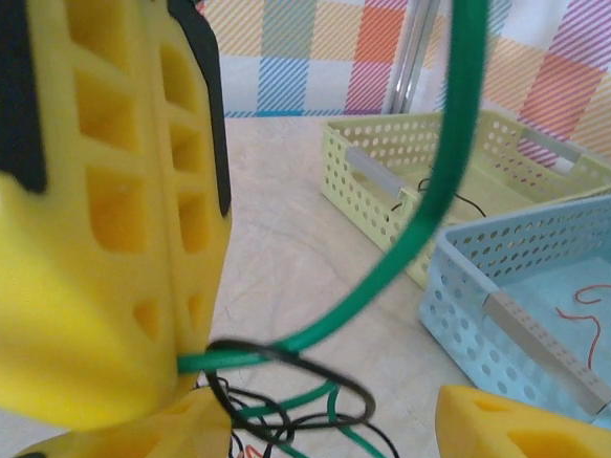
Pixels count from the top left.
Taking max over x of the image's centre point and the grey handle strip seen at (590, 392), which would be picked, the centre or the object?
Options: the centre | the object
Answer: the object
To drop the grey handle strip out of the shot soonest, which way should the camera pan, left or right?
Options: right | left
Answer: left
